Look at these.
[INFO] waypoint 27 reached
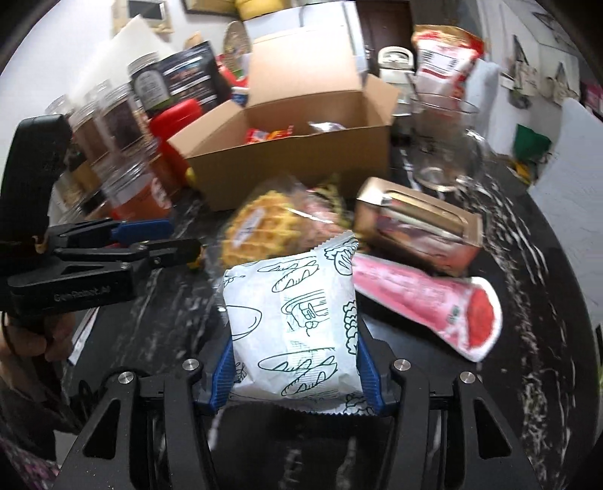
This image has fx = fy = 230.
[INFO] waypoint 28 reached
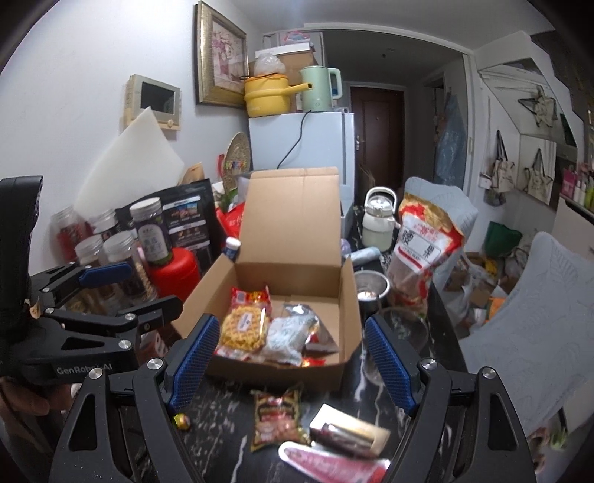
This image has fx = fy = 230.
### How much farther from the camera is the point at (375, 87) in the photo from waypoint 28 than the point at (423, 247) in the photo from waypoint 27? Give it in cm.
265.0 centimetres

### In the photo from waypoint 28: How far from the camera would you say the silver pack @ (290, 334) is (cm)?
about 35.8 centimetres

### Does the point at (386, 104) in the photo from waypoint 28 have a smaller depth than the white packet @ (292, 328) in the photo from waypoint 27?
nope

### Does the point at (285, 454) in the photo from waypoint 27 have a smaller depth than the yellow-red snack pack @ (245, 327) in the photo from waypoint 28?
yep

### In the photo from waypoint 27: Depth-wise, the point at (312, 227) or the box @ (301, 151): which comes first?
the point at (312, 227)

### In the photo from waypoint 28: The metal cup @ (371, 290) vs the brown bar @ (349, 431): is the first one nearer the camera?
nope

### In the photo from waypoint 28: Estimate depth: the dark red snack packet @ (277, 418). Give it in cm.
about 24.6 centimetres

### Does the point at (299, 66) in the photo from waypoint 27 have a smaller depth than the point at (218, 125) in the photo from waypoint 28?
yep

